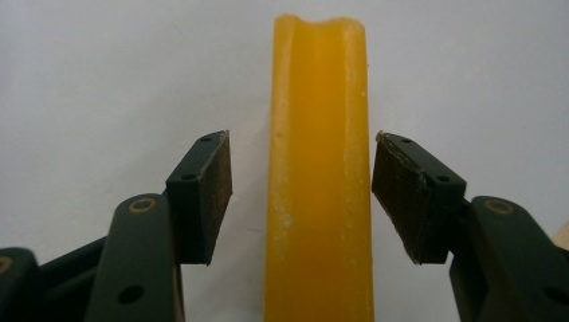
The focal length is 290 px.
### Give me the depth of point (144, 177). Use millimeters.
Approximately 147 mm

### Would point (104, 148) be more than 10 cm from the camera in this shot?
Yes

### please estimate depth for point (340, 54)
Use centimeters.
Approximately 8.4 cm

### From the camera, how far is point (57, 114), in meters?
Approximately 0.151 m

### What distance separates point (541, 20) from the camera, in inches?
Approximately 6.8 in

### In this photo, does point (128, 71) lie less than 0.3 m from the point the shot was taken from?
Yes

